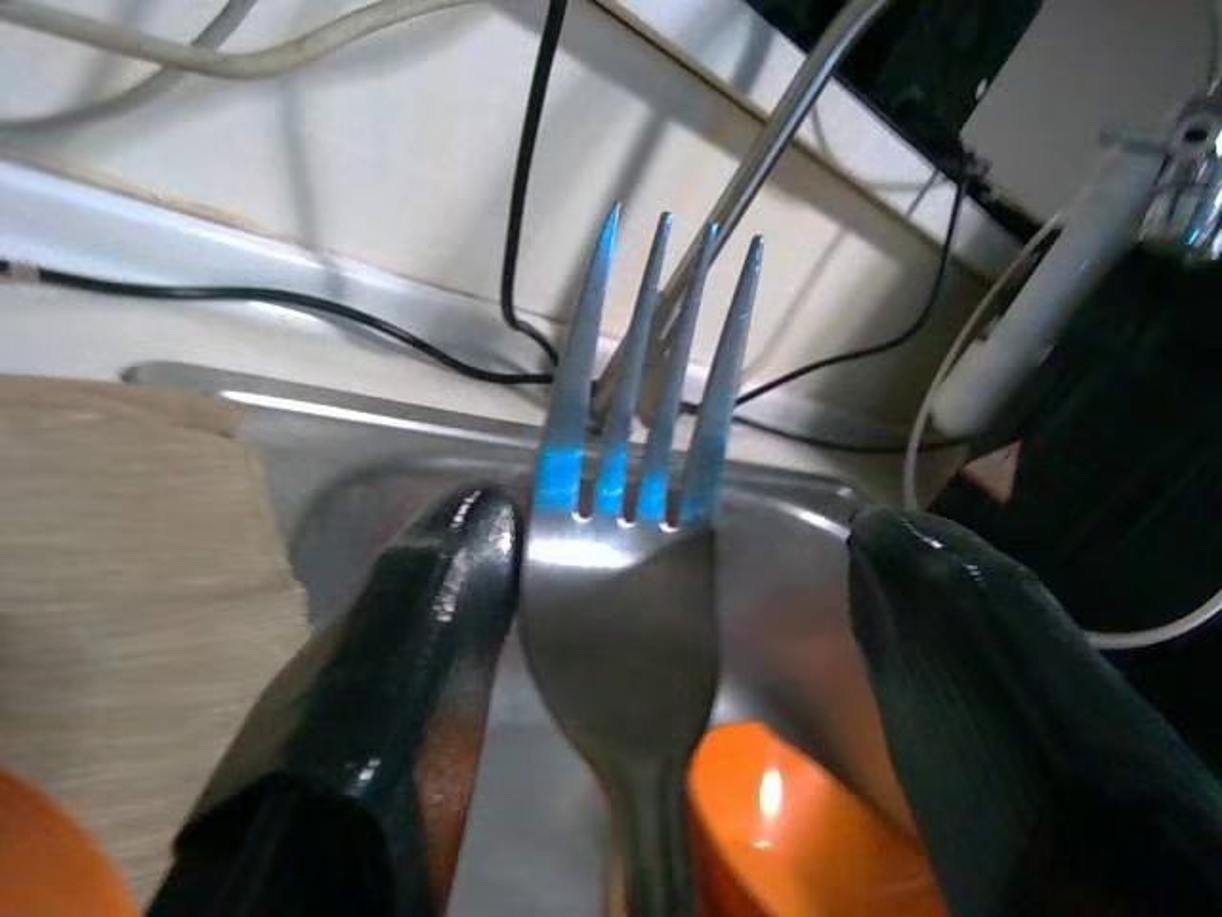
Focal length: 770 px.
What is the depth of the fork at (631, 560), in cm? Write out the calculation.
Real span ~ 2.5 cm
Opposite edges: (526, 550), (712, 569)
Span in the image = sqrt((712 - 526)**2 + (569 - 550)**2) = 187 px
Distance = focal length * real span / span in the image = 770 * 2.5 / 187 = 10.3 cm
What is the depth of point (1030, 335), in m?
0.61
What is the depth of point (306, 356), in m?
0.37
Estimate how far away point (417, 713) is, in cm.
6.3
